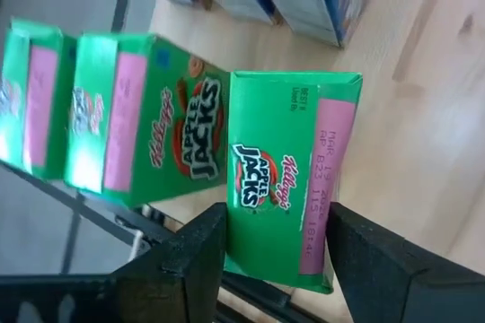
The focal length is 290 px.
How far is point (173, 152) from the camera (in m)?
0.143
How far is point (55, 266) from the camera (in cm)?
180.8
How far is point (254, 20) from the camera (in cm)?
21.7
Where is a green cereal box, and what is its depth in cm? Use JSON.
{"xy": [149, 116], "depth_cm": 12.1}
